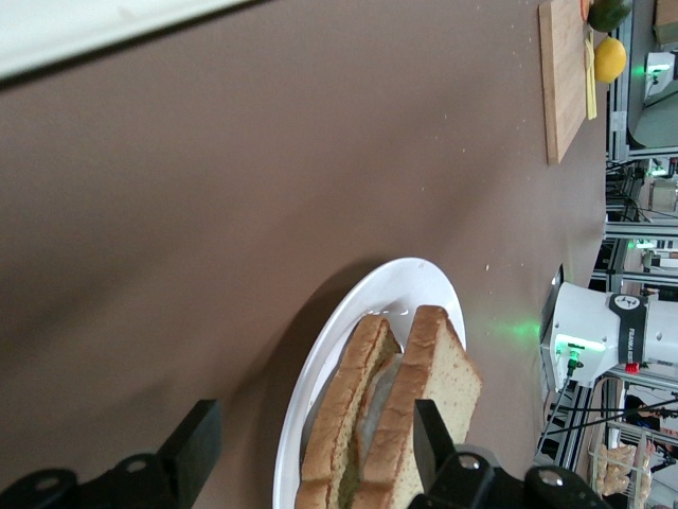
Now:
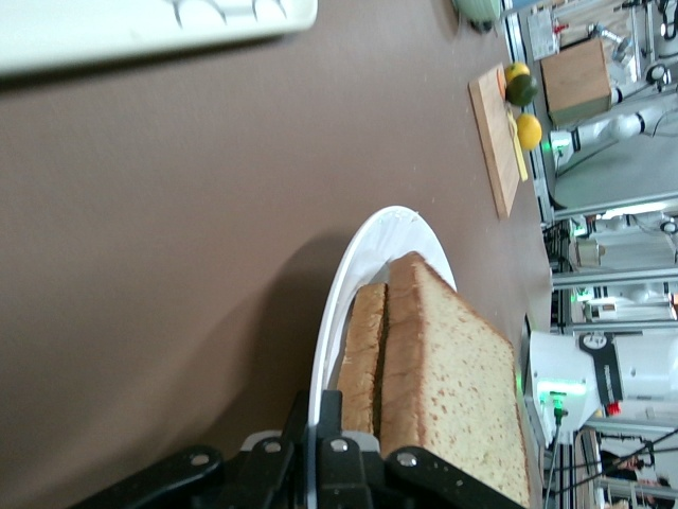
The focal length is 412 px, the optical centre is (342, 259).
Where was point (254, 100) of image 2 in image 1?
[257, 63]
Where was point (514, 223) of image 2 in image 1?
[567, 168]
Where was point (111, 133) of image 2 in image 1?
[104, 117]
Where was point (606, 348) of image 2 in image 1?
[637, 310]
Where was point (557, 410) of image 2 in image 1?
[572, 362]
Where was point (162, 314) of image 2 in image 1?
[153, 279]
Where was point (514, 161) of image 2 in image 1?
[582, 98]
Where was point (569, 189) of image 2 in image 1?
[655, 124]
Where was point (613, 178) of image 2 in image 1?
out of view
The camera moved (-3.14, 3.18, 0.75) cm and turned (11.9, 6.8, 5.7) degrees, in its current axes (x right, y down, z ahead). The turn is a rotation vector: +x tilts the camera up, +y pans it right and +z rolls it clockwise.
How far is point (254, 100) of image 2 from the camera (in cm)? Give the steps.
In image 1: (257, 63)
Lens distortion: small
Without the rotation = (257, 63) rotated by (-11.9, -6.8, -5.7) degrees = (198, 166)
Shift in y = 166 − 100 = 66 px
Pixels from centre = 166 − 259 = -93 px
Depth = (focal length × move down − pixels from centre × move ahead) / shift = (412 × 3.18 − (-93) × 0.75) / 66 = (1310.16 − (-69.75)) / 66 = 1379.91 / 66 = 20.9 cm
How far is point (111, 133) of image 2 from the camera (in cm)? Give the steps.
In image 1: (104, 117)
Lens distortion: small
Without the rotation = (104, 117) rotated by (-11.9, -6.8, -5.7) degrees = (37, 227)
Shift in y = 227 − 133 = 94 px
Pixels from centre = 227 − 259 = -32 px
Depth = (focal length × move down − pixels from centre × move ahead) / shift = (412 × 3.18 − (-32) × 0.75) / 94 = (1310.16 − (-24)) / 94 = 1334.16 / 94 = 14.2 cm
